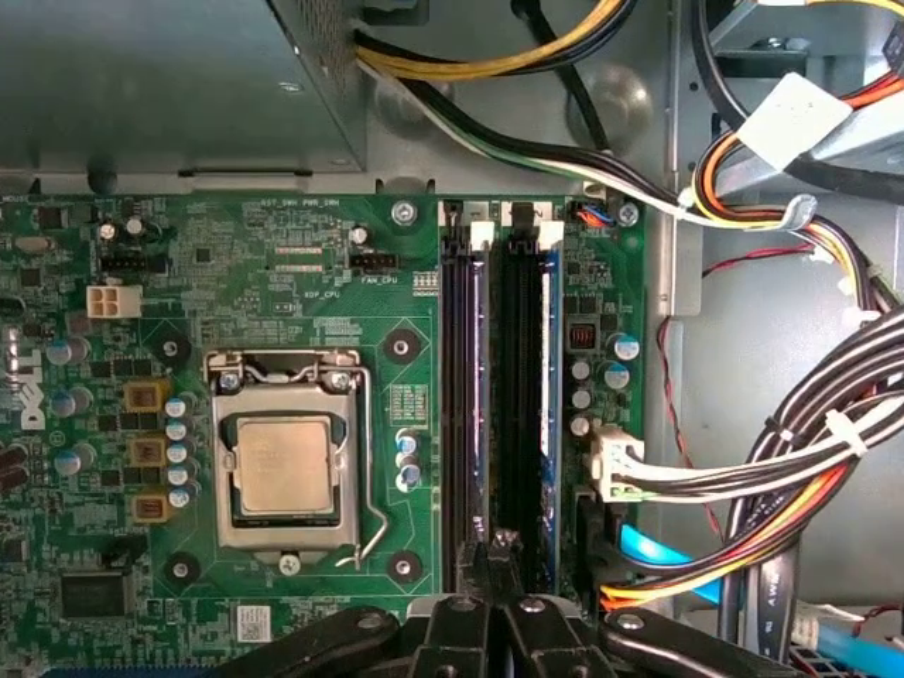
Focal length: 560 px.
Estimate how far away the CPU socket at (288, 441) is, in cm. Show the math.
Physical size ≈ 6.7 cm
Edge pixels: (288, 351), (288, 551)
Size in the image = 551 - 351 = 200 px
Depth = focal length · physical size / size in the image = 560 · 6.7 / 200 = 18.8 cm
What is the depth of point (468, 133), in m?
0.173
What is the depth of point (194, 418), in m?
0.183
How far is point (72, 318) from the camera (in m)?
0.176
